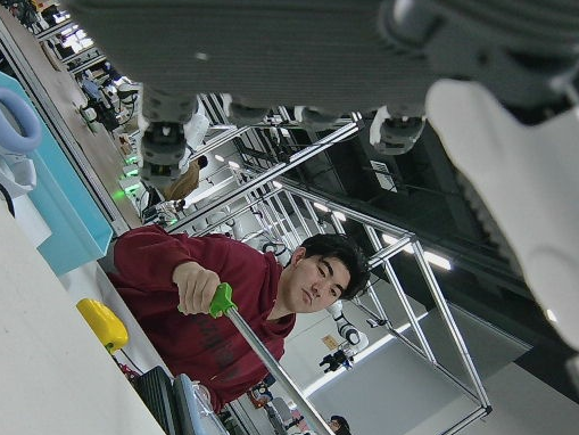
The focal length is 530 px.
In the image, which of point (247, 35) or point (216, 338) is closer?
point (247, 35)

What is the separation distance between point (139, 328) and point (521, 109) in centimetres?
130.8

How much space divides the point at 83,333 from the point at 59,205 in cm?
25.5

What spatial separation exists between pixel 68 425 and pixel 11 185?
355 mm

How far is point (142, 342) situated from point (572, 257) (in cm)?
124.5

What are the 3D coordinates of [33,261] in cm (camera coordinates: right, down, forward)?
(-27.0, 4.6, 54.4)

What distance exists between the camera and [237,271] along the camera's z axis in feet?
4.481

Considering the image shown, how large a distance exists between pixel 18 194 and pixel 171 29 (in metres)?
0.658

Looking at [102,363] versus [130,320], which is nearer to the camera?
[102,363]

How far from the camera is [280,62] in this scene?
0.087 meters

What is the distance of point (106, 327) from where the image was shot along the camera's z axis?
2.543 ft

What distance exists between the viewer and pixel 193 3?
78 mm

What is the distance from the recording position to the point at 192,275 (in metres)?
1.023

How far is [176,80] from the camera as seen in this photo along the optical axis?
0.094 meters

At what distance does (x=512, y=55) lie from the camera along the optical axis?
7.2 cm

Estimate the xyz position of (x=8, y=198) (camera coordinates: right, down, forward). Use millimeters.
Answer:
(-327, -22, 602)

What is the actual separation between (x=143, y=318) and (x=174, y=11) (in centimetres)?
132.6

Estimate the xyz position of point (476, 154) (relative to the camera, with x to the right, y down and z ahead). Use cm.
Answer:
(2.9, -1.0, 8.3)

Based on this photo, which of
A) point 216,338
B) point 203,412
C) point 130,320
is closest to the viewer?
point 203,412

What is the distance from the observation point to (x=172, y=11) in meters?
0.080

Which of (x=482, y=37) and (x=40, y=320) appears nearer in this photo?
(x=482, y=37)

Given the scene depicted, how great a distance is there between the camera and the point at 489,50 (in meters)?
0.073

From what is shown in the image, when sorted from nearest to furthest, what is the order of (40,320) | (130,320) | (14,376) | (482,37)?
(482,37), (14,376), (40,320), (130,320)
